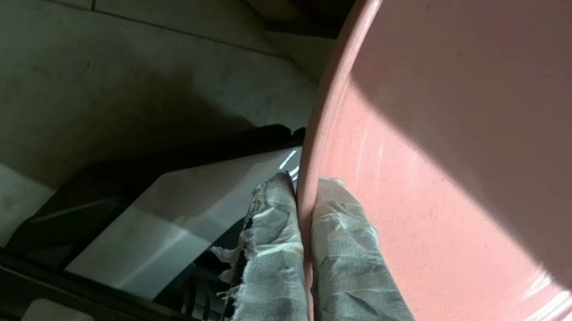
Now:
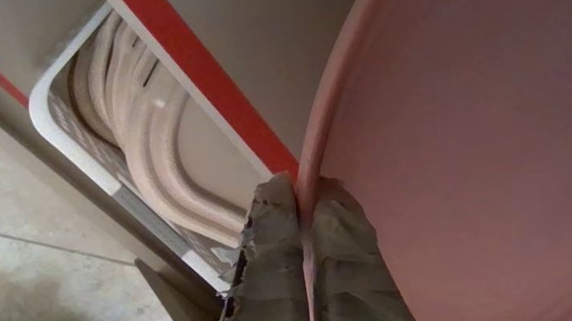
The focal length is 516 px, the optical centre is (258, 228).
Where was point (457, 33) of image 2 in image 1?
out of view
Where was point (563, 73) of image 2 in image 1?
out of view
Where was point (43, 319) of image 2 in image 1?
[183, 111]
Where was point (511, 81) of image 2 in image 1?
out of view
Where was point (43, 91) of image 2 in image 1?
out of view
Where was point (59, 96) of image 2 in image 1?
out of view
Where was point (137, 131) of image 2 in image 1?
out of view
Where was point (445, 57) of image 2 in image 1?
out of view
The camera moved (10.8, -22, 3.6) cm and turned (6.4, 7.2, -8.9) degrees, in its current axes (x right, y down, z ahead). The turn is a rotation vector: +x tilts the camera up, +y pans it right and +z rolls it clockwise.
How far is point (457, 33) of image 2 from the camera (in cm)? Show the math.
Match in image 1: out of view, so can't triangulate
Depth by eye ≈ 15.9 cm
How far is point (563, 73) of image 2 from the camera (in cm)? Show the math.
Match in image 1: out of view, so can't triangulate
Depth by eye ≈ 18.5 cm
